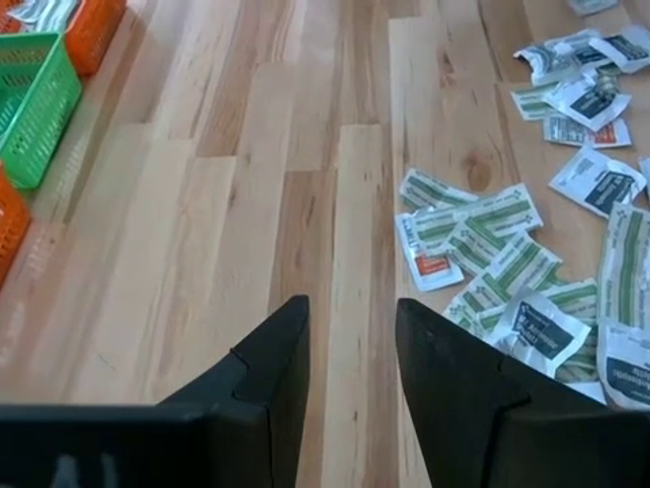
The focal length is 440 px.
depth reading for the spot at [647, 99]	35 centimeters
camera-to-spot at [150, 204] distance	36 centimeters
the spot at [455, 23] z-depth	43 centimeters
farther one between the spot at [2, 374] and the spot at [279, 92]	The spot at [279, 92]
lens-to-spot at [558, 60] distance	38 centimeters
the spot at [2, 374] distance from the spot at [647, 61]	56 centimeters
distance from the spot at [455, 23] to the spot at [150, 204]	33 centimeters
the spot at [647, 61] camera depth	37 centimeters
